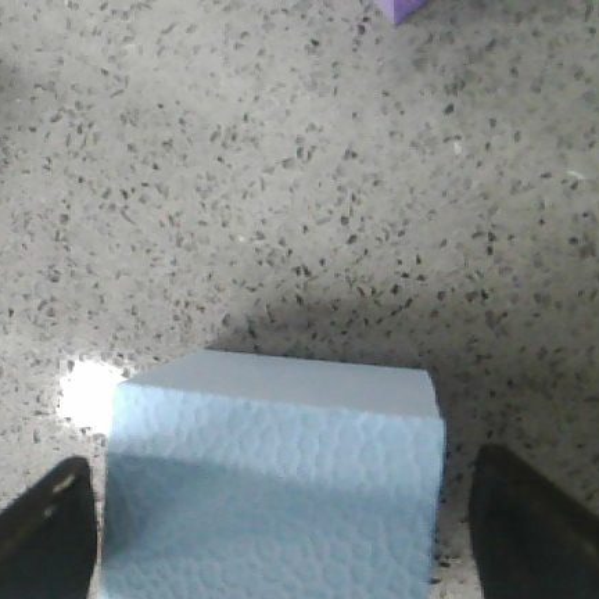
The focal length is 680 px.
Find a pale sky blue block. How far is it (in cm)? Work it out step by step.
Position in the image: (268, 527)
Opposite edges: (108, 505), (431, 529)
Apparent span = √((431 − 108)² + (529 − 505)²) = 324 px
Real span ≈ 5.5 cm
Distance = focal length × real span / apparent span = 680 × 5.5 / 324 = 11.5 cm
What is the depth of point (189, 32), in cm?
17.7
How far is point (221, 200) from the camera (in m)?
0.178
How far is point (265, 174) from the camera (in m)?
0.176
